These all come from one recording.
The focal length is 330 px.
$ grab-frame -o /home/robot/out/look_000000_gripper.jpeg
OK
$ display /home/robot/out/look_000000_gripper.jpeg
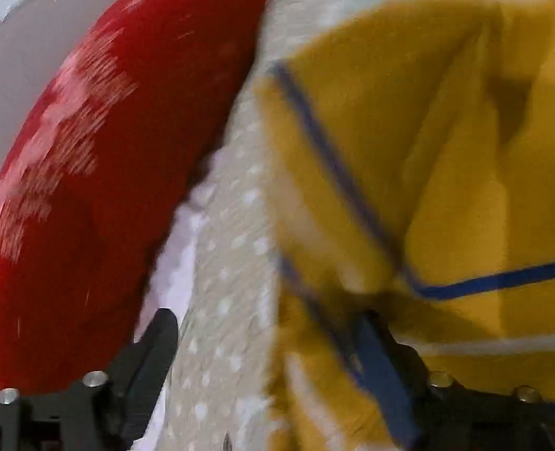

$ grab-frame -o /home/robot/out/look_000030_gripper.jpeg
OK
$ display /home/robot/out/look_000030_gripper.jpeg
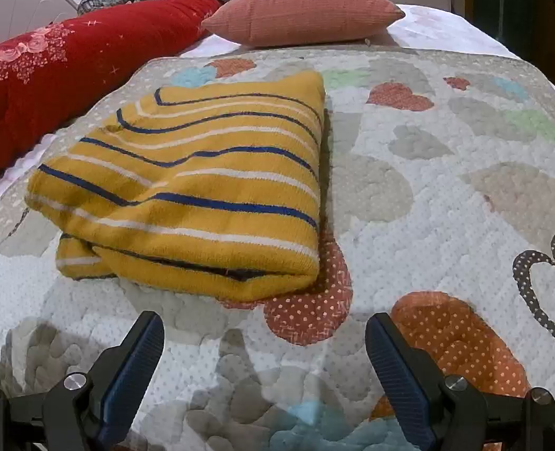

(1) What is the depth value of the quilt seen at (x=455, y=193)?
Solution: 237mm
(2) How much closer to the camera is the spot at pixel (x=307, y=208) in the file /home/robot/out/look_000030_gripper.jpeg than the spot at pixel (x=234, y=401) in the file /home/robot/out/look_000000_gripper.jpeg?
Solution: 38mm
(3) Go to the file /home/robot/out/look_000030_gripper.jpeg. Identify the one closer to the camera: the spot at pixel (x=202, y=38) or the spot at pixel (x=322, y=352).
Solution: The spot at pixel (x=322, y=352)
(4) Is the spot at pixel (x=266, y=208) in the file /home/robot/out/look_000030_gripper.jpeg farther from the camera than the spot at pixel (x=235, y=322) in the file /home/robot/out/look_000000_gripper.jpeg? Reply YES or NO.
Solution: NO
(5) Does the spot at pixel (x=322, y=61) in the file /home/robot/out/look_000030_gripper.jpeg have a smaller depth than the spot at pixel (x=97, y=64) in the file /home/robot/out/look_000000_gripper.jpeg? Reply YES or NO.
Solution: NO
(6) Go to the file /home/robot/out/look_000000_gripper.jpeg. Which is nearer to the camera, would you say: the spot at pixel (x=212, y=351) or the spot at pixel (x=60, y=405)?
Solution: The spot at pixel (x=60, y=405)
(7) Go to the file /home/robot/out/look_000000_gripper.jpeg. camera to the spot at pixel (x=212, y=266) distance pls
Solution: 283mm
